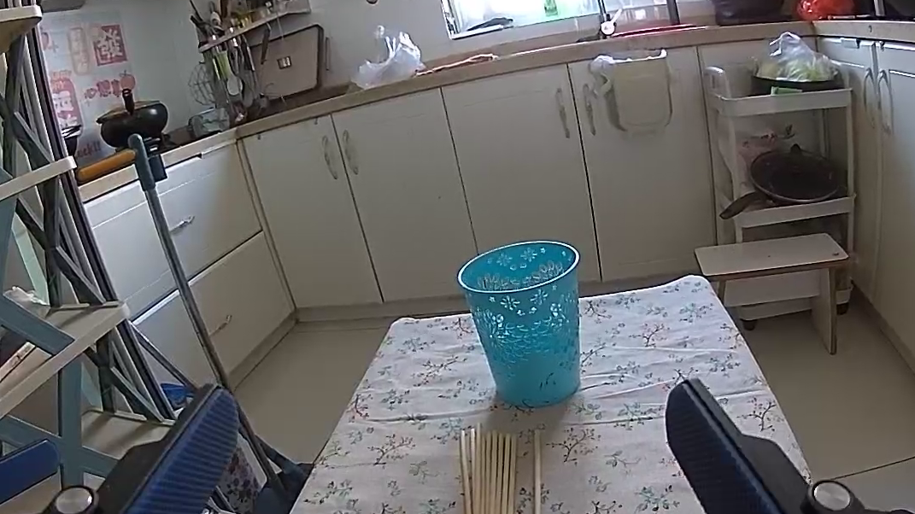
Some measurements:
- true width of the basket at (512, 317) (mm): 112
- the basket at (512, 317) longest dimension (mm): 195
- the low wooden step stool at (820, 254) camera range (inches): 40.4
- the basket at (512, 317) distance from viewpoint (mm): 533
